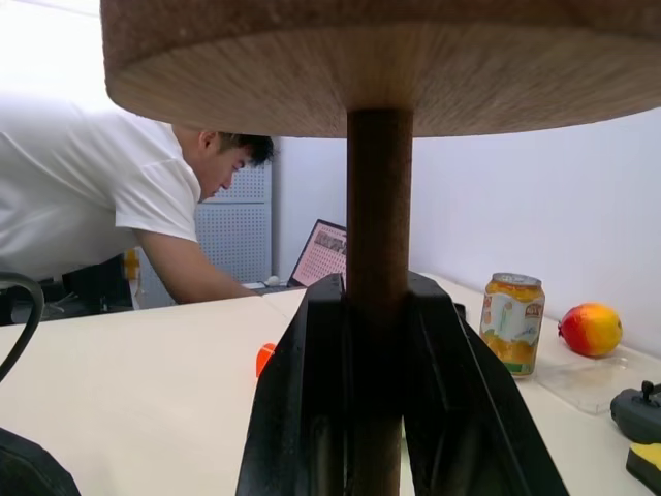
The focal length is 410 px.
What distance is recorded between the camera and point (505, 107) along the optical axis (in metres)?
0.072

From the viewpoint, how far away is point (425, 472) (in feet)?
0.216

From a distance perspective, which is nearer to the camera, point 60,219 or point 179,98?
point 179,98

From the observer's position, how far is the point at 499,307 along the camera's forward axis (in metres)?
0.451

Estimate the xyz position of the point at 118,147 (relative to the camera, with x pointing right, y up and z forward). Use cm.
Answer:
(-35.5, 17.5, 69.4)

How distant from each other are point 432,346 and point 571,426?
0.413 metres

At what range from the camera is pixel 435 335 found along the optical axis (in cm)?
6.7

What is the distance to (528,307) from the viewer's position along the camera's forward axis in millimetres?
441

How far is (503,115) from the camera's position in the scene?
0.257 ft

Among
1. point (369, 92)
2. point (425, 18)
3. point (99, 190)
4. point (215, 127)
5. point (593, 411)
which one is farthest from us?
point (99, 190)

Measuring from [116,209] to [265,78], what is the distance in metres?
0.765

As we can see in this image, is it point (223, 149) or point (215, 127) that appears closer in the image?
point (215, 127)

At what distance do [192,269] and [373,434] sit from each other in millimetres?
693

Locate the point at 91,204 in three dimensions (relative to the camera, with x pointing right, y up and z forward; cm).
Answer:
(-42.2, 8.1, 73.1)

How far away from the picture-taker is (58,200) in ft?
2.323

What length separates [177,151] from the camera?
0.756 m

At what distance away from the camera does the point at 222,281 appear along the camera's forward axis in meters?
0.746

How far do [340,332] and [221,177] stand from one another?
0.864 m

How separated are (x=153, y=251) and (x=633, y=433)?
705 mm

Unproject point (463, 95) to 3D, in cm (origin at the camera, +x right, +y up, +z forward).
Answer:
(2.2, 2.5, 6.6)

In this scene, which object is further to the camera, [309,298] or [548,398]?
[548,398]

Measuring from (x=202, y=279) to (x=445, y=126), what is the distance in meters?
0.686

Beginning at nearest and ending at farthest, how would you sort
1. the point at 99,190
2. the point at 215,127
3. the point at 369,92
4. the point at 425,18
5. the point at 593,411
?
the point at 425,18, the point at 369,92, the point at 215,127, the point at 593,411, the point at 99,190
